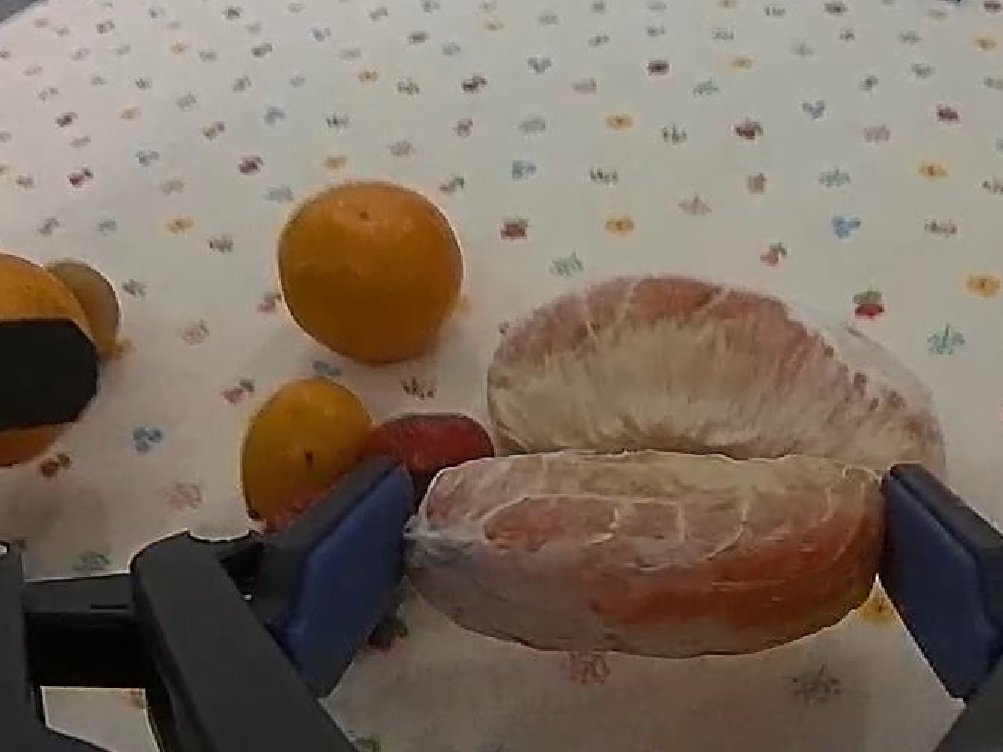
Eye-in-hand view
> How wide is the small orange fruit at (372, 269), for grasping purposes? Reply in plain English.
Width-wise, the small orange fruit at (372, 269) comes in at 3.9cm.
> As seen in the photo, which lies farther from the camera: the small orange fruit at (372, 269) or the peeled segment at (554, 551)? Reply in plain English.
Of the small orange fruit at (372, 269) and the peeled segment at (554, 551), the more distant from the viewpoint is the small orange fruit.
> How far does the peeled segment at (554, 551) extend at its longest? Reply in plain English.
Tip to tip, the peeled segment at (554, 551) measures about 5.2cm.
